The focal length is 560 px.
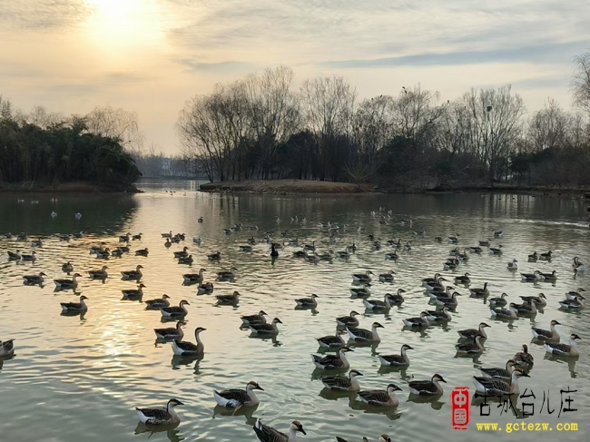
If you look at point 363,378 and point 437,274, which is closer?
point 363,378

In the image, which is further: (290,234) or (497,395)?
(290,234)

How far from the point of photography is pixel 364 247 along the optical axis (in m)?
33.5

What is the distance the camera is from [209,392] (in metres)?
11.9

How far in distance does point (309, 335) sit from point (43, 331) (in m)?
7.49

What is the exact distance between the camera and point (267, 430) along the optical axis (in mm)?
9656

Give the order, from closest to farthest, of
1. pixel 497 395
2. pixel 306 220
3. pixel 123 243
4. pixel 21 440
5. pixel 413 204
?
pixel 21 440
pixel 497 395
pixel 123 243
pixel 306 220
pixel 413 204

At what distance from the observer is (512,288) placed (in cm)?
2244

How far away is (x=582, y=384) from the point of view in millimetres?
12617

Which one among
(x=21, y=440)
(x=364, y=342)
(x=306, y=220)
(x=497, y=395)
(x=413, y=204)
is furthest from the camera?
(x=413, y=204)

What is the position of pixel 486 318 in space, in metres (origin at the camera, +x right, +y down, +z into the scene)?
(6.16, 3.13, 17.94)

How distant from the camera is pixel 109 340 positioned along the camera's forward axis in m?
15.0

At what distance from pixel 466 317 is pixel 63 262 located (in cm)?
1850

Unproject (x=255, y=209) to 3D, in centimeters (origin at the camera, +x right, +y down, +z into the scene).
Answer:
(-430, -128, 6053)

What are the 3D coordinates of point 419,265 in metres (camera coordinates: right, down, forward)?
(6.16, 2.19, 27.44)

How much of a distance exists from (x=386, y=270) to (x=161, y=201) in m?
50.7

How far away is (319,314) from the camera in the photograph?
18.1 metres

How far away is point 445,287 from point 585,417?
10675 mm

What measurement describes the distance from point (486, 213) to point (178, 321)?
47.4 meters

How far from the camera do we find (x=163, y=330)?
15.1 metres

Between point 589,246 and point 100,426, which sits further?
point 589,246

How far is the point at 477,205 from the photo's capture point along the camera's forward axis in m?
70.2

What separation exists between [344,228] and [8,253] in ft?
76.1
